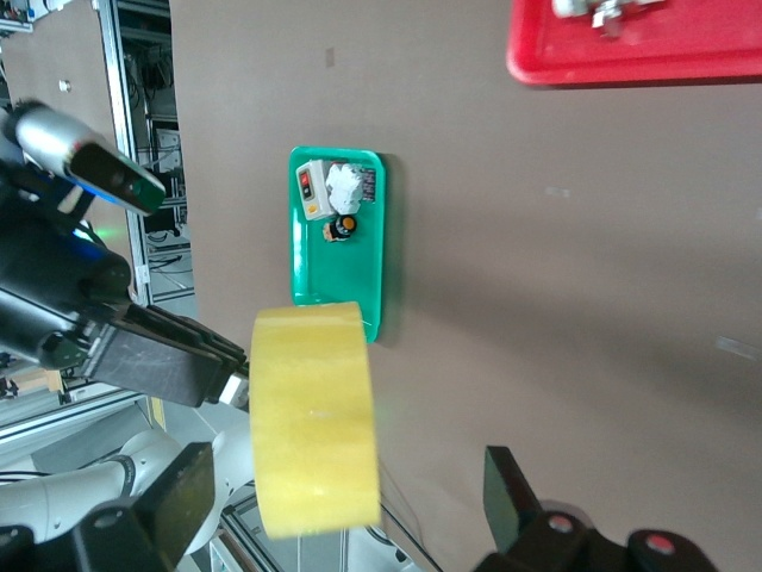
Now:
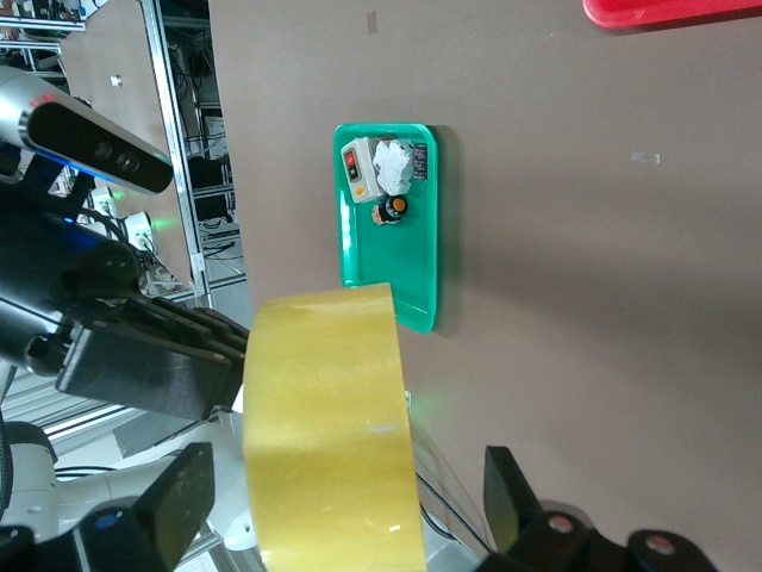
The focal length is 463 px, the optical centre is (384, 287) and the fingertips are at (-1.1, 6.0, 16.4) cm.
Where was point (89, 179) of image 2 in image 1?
[90, 198]
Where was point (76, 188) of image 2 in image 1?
[78, 206]
